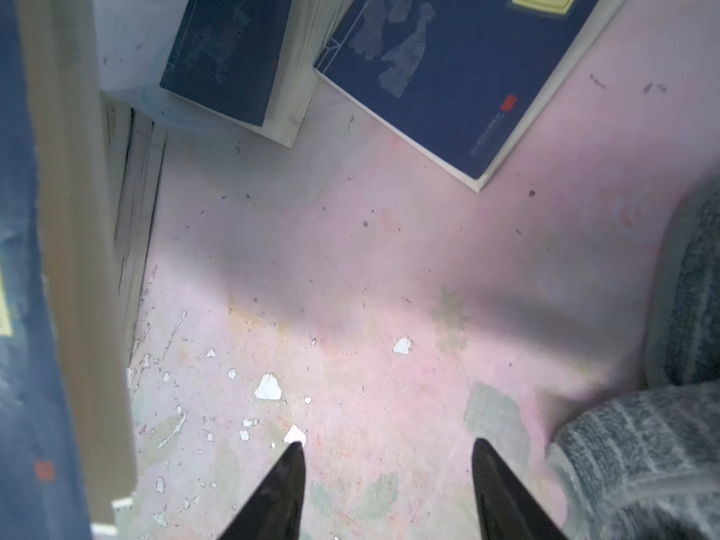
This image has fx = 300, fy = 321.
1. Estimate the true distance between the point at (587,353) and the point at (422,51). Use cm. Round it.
18 cm
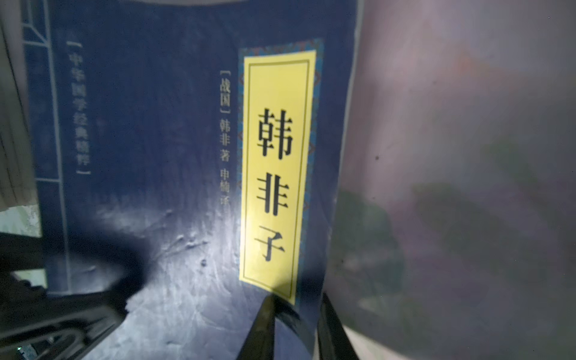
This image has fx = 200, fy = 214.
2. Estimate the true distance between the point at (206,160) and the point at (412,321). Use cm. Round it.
10 cm
